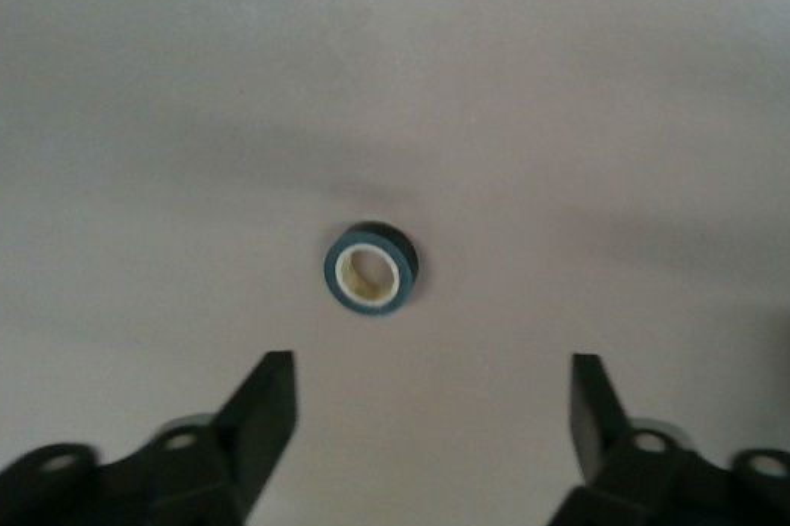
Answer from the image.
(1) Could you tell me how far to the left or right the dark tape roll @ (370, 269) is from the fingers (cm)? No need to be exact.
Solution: 5 cm left
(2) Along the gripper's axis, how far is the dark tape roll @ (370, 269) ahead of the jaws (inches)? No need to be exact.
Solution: ~8 in
